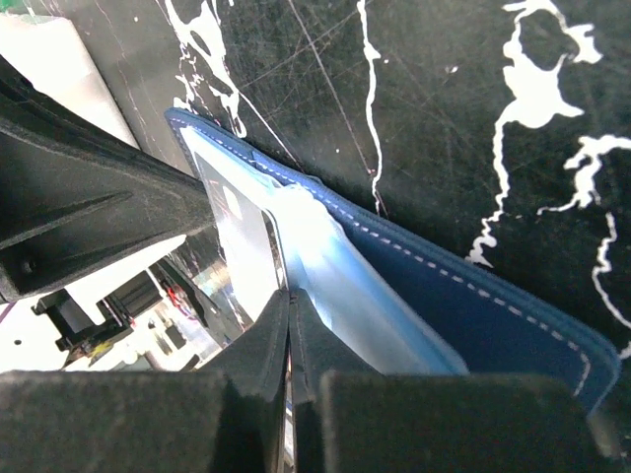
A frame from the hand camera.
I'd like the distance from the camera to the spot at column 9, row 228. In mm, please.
143
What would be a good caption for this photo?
A close-up of dark gripper fingers at a stitched blue pouch on a black, white-veined surface.
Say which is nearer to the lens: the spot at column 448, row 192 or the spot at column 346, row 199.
spot at column 448, row 192
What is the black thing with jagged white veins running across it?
A marble-patterned surface
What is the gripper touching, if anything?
The gripper is touching a blue pouch-like item with pale stitching and shiny clear plastic.
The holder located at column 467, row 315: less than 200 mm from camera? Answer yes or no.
Yes
